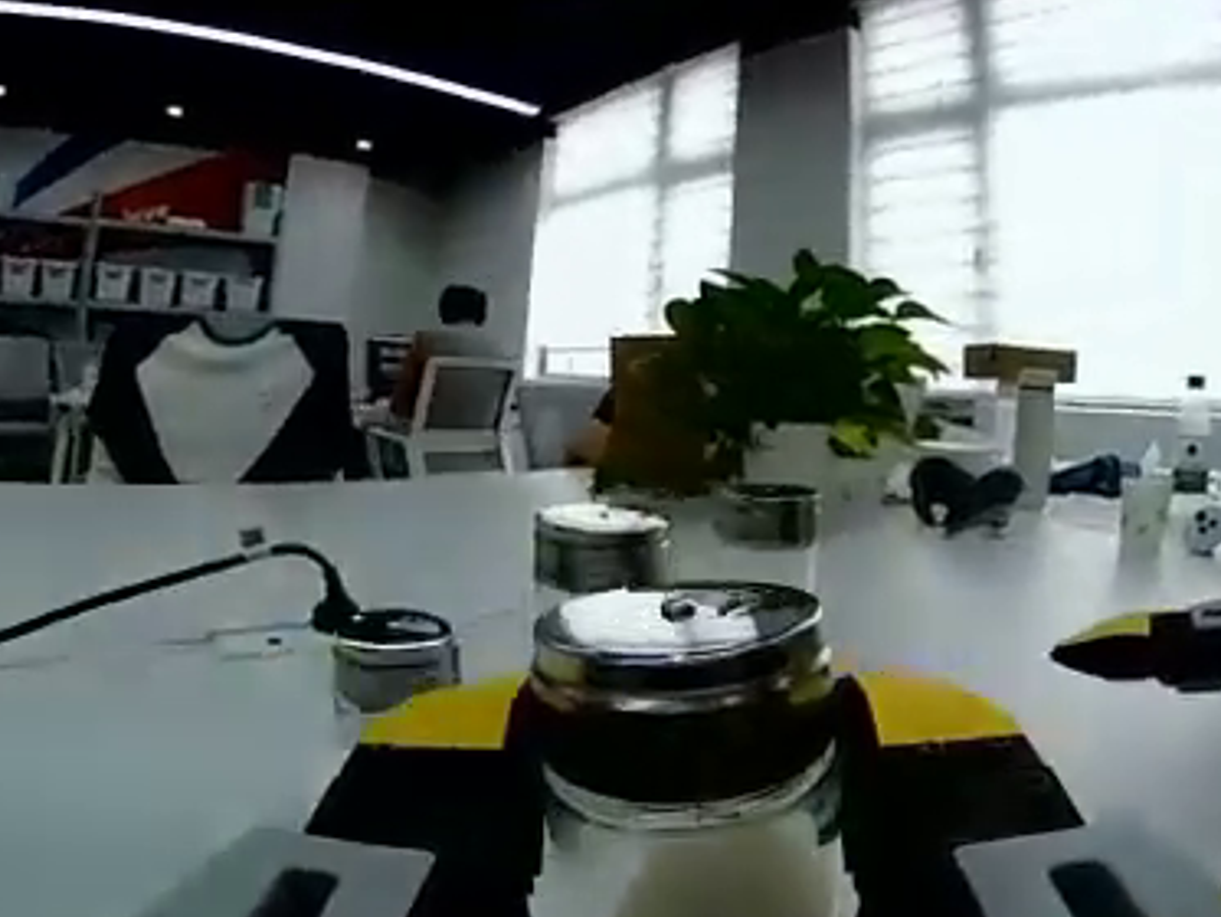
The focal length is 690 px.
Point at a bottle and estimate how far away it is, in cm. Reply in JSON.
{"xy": [1193, 417], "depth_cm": 88.1}
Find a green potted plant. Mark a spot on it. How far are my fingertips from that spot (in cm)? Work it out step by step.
Where the fingertips would meet: at (682, 644), depth ≈ 12.4 cm
Green potted plant: at (793, 381), depth ≈ 91.9 cm
Forward = object depth − fingertip depth = 91.9 − 12.4 = 79.5 cm
Right of the fingertips ≈ 13.3 cm
Down from the fingertips ≈ -4.7 cm
Total distance = √(forward² + right² + down²) = √(79.5² + 13.3² + (-4.7)²) = 80.7 cm
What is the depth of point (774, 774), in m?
0.09
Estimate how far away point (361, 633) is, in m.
0.20
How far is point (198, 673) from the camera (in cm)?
28.4
